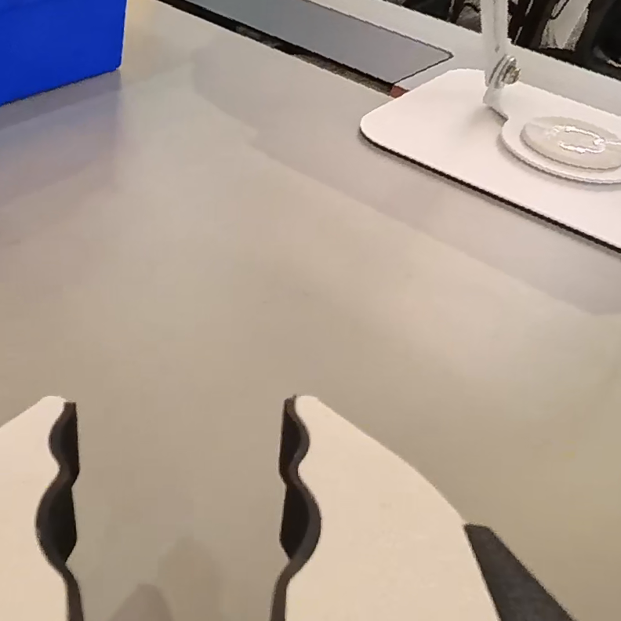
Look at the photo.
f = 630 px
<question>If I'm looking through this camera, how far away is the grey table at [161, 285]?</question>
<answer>291 mm</answer>
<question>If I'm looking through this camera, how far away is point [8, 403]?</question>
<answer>217 mm</answer>
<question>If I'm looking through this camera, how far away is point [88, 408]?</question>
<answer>224 mm</answer>
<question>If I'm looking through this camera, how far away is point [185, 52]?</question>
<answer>512 mm</answer>
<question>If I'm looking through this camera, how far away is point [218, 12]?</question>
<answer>587 mm</answer>
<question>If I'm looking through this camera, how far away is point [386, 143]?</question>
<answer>437 mm</answer>
